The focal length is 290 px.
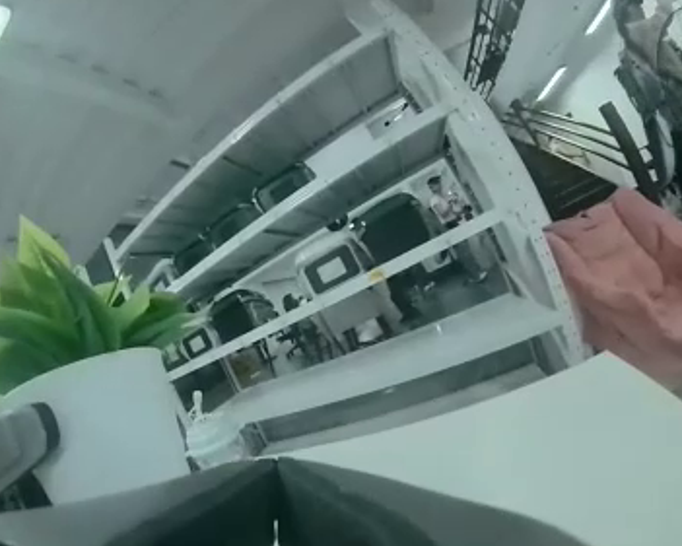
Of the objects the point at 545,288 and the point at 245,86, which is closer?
the point at 545,288

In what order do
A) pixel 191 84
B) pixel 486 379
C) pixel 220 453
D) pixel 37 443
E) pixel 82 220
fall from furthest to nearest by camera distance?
pixel 82 220, pixel 191 84, pixel 486 379, pixel 220 453, pixel 37 443

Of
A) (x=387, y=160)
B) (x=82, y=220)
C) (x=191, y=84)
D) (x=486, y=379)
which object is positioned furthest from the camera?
(x=82, y=220)

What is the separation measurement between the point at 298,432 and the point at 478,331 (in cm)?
153.3

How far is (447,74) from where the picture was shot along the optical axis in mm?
1011

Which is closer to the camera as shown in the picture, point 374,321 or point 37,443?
point 37,443

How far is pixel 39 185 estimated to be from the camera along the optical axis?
5.245 ft

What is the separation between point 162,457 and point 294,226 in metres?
1.435

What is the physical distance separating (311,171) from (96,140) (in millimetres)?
1827

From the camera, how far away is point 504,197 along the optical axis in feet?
4.466

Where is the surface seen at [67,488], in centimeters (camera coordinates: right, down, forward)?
(-12.6, 10.0, 7.7)

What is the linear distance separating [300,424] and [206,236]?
1546 mm

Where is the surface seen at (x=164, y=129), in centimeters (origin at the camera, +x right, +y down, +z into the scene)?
(-134.3, -120.8, 200.4)

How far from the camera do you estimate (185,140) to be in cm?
213.7

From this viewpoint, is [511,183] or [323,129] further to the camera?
[323,129]

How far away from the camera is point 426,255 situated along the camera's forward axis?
107.0 centimetres

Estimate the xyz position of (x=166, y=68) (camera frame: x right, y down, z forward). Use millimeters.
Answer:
(-1095, -1448, 1610)

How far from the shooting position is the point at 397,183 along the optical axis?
1.664 meters

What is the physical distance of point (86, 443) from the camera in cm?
8.9

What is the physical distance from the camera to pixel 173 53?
154.7cm

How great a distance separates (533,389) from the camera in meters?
0.395

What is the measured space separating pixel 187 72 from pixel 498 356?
2724mm

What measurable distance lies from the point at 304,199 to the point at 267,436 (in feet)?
6.135
